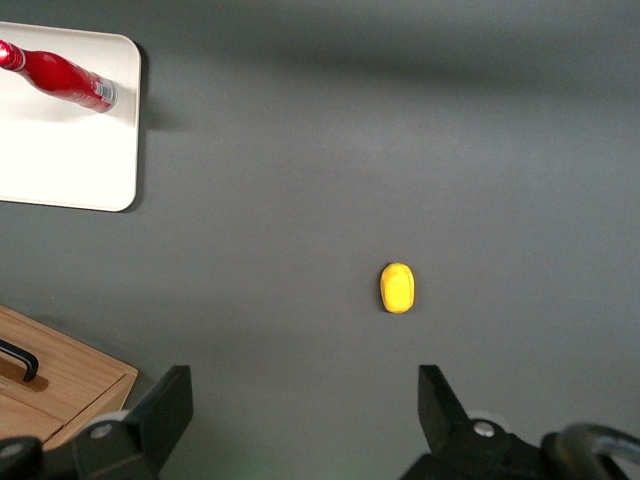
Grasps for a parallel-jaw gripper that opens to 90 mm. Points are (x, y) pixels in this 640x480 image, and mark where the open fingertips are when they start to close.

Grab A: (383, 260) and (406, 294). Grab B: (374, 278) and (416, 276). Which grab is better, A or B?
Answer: B

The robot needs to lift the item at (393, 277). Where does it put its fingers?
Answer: [[374, 286], [416, 284]]

